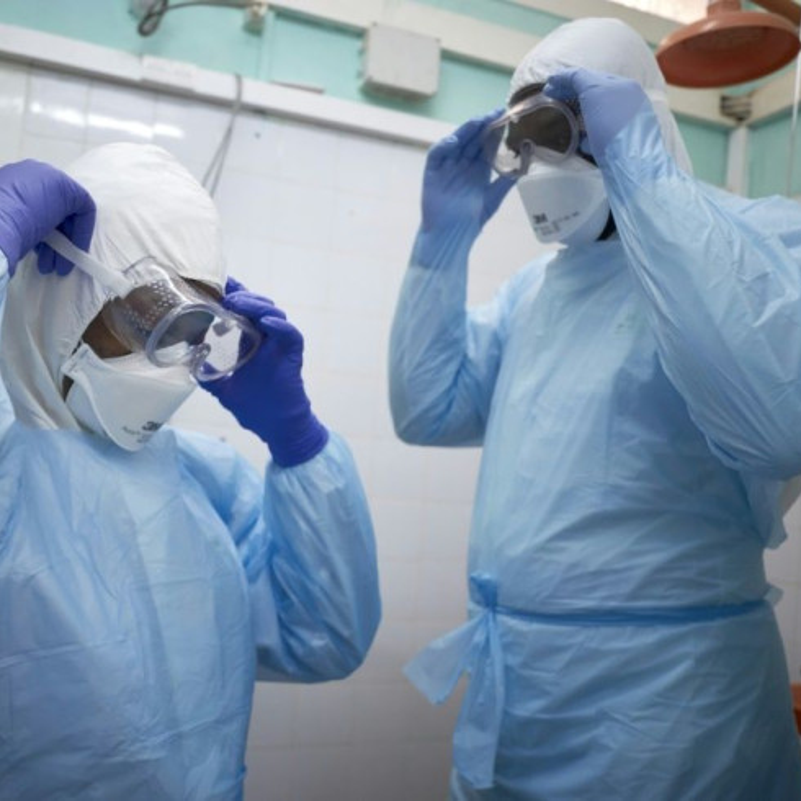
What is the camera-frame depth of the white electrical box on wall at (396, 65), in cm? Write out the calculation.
Edge pixels: (362, 61), (440, 61)
True size parallel to the image plane ≈ 22.0 cm
Apparent size = 440 − 362 = 78 px
Focal length ≈ 770 px
Distance from the camera = focal length × true size ÷ apparent size = 770 × 22.0 ÷ 78 = 217.2 cm
